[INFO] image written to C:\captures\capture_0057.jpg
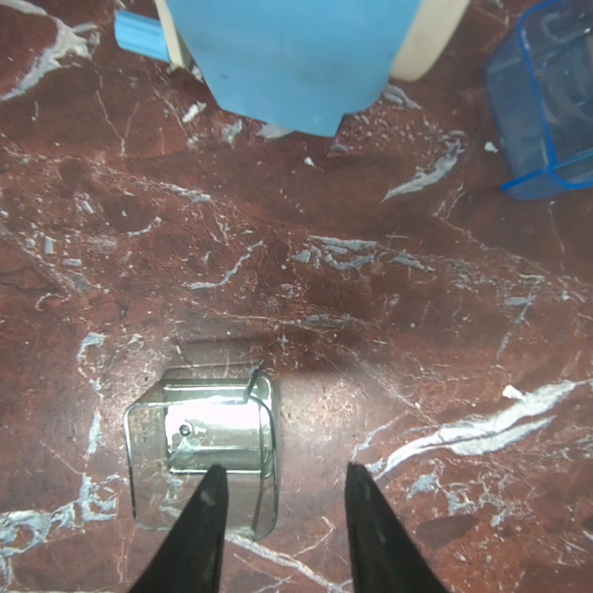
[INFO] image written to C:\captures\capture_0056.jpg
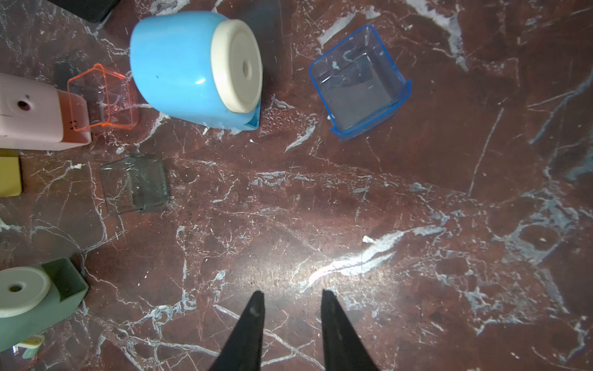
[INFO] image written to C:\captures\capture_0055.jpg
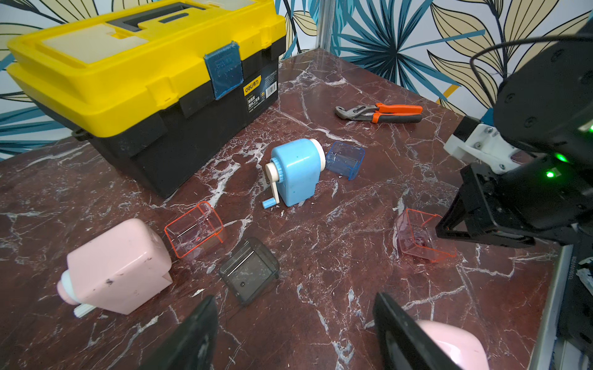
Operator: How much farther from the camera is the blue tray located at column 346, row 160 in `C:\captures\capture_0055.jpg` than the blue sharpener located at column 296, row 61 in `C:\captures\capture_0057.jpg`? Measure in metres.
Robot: 0.308 m
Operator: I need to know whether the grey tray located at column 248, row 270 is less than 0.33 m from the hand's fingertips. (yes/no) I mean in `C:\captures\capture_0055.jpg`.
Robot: yes
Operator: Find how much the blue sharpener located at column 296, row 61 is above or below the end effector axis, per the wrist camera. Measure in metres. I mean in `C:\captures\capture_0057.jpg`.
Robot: 0.099 m up
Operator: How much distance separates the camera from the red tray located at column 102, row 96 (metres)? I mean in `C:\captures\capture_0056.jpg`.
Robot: 0.246 m
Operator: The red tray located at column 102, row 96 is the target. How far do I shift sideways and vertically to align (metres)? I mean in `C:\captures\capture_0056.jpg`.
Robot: 0.225 m to the left, 0.063 m up
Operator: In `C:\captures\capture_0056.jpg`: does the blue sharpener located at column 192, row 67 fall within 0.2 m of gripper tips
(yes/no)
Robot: yes
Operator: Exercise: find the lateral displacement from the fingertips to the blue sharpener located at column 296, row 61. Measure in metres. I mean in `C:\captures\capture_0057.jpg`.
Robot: 0.002 m to the right
